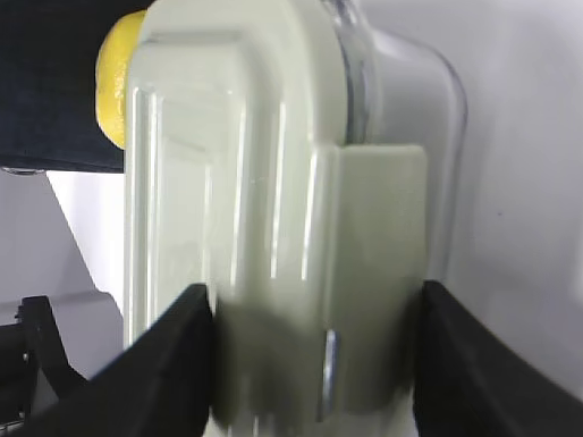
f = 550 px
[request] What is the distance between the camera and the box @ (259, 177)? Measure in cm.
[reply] about 9.9 centimetres
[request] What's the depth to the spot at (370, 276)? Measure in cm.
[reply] about 9.8 centimetres
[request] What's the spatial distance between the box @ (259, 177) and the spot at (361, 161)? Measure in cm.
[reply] about 1.9 centimetres
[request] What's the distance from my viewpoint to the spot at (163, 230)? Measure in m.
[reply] about 0.143 metres
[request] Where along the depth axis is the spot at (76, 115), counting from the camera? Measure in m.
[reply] about 0.282 metres
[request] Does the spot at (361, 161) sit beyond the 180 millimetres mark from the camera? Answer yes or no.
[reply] no
